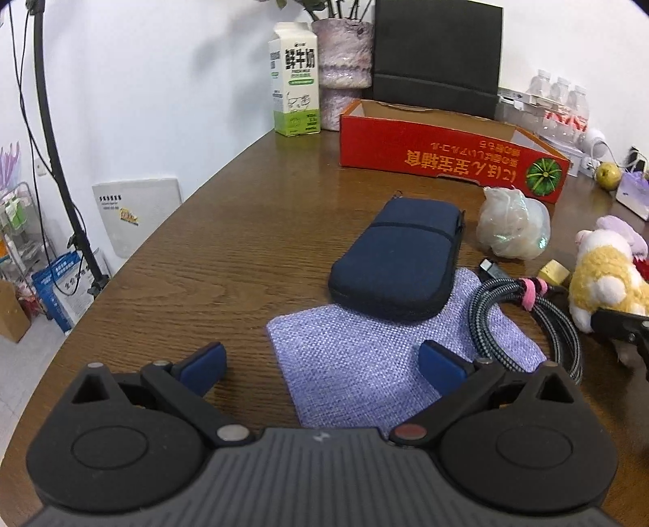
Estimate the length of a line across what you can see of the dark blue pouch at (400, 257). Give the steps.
Physical size: about 6.7 cm
Opposite edges: (350, 247), (454, 268)
Size in the image = sqrt((454 - 350)^2 + (268 - 247)^2) = 106 px
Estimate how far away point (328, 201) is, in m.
0.305
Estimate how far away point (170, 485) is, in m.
0.038
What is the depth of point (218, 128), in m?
0.703
